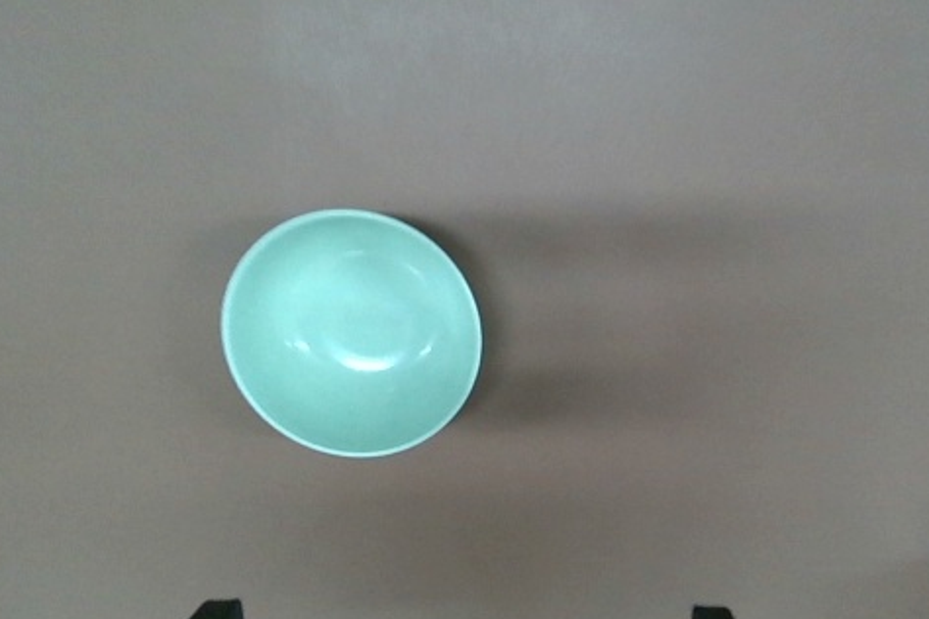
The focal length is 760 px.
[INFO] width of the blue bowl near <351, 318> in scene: 13.9 cm
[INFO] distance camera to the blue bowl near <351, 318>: 43.7 cm
